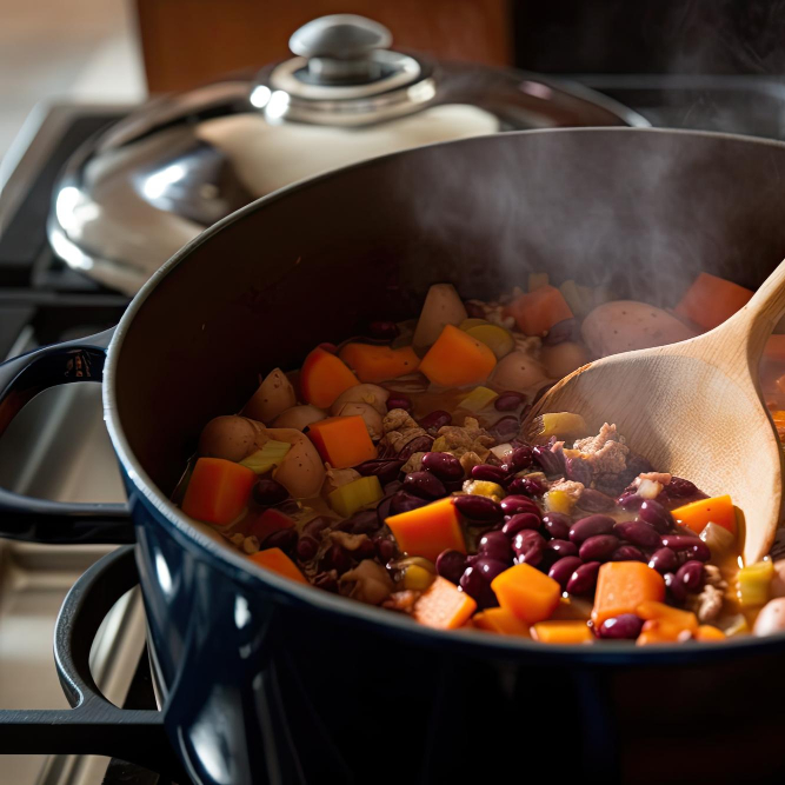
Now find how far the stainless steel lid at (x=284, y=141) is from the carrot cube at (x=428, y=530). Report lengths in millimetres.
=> From the carrot cube at (x=428, y=530) to the stainless steel lid at (x=284, y=141) it is 226 mm.
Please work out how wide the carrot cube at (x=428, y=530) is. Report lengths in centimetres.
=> The breadth of the carrot cube at (x=428, y=530) is about 2.1 cm.
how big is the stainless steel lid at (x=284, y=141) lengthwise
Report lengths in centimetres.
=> Measured end to end, the stainless steel lid at (x=284, y=141) is approximately 23.5 cm.
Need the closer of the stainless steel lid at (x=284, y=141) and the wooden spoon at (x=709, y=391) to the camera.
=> Between the stainless steel lid at (x=284, y=141) and the wooden spoon at (x=709, y=391), the one that comes first in depth is the wooden spoon.
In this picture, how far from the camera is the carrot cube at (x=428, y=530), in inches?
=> Along the camera's viewing axis, the carrot cube at (x=428, y=530) is 20.3 in out.
